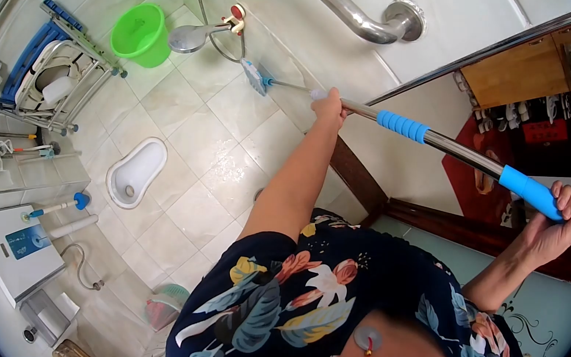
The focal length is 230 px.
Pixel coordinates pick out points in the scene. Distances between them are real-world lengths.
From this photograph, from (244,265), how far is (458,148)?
32.5 cm

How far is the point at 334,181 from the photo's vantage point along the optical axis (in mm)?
1299

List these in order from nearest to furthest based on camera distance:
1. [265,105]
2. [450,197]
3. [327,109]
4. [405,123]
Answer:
1. [405,123]
2. [327,109]
3. [265,105]
4. [450,197]

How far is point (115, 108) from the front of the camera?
1.102 m

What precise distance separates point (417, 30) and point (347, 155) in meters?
1.085

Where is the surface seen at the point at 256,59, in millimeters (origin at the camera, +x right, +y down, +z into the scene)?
(-147, -597, 1027)

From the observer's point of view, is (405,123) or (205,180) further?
(205,180)

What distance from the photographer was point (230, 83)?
1.205 m

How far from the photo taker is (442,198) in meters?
1.514

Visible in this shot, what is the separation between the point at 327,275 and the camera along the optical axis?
187mm

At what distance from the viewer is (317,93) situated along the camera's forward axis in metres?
0.594

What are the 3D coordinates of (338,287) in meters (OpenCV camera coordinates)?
(0.046, 0.096, 0.178)

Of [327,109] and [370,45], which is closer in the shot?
[370,45]

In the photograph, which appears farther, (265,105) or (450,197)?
(450,197)

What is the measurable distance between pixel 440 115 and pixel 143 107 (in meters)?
2.531

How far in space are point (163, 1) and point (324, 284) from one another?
67.31 inches

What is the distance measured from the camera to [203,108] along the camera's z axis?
3.951 feet

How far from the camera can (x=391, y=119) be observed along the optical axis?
0.371 m

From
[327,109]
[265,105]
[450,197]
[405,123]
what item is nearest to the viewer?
[405,123]

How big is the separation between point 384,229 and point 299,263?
121.2 centimetres

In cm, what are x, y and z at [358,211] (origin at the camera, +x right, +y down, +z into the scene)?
(44.7, 20.5, 133.1)

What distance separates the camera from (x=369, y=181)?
52.07 inches

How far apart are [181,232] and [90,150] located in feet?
2.752
